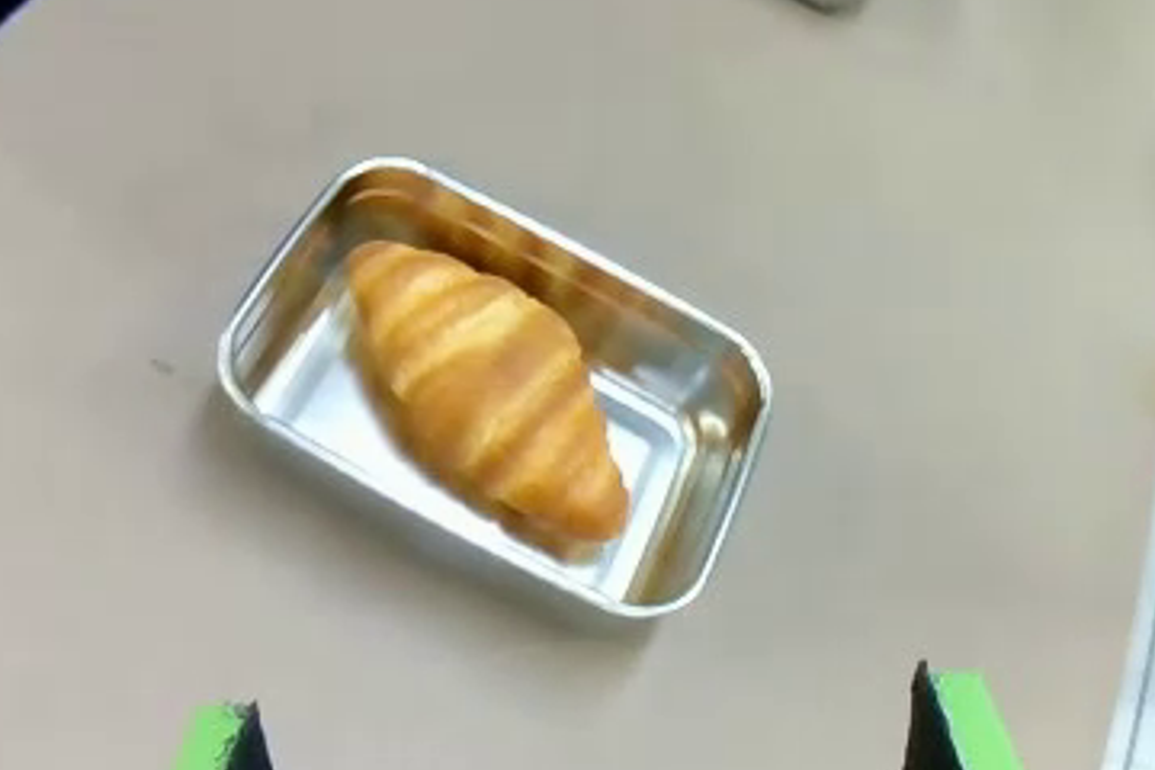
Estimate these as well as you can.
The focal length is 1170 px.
The actual length of the croissant at column 479, row 373 is close to 10.9 cm.
From the viewpoint of this photo, the croissant at column 479, row 373 is 41.7 cm away.
The span of the croissant at column 479, row 373 from edge to edge is 7.2 cm.
